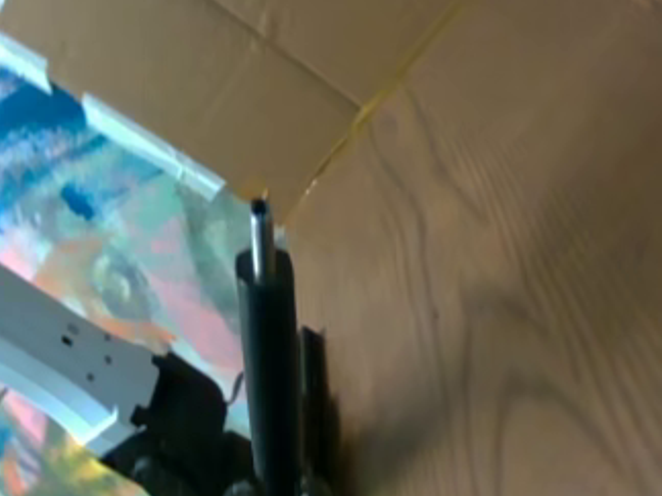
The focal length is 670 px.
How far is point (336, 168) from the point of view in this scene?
917 millimetres

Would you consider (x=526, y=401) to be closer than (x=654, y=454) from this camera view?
No

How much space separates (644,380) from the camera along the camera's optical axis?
330 mm

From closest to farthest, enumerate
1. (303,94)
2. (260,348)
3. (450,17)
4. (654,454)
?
1. (260,348)
2. (654,454)
3. (450,17)
4. (303,94)

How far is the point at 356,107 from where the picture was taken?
93.9cm

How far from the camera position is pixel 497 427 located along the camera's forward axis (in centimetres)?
39.2

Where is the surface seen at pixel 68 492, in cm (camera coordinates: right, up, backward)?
(-54.8, -51.2, -130.5)

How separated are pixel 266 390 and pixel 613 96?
0.464m

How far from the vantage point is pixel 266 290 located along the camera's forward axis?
7.9 cm

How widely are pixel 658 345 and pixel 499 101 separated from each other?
13.41 inches

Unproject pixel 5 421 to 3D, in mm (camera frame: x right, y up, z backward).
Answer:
(-631, -336, -1205)

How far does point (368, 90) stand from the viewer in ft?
3.047

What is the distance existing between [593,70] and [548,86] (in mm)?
46

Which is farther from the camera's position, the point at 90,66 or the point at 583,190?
the point at 90,66

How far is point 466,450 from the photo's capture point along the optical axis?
1.316 feet

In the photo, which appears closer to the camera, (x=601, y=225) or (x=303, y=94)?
(x=601, y=225)

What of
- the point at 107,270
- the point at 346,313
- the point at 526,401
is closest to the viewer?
the point at 526,401

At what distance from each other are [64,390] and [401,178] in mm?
432

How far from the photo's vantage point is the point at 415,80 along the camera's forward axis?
846mm

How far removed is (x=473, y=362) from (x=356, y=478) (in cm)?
12.3

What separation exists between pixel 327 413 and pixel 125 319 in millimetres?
627

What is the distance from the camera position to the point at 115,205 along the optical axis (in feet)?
3.247

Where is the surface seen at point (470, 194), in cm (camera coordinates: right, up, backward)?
(11.4, 4.3, -57.0)
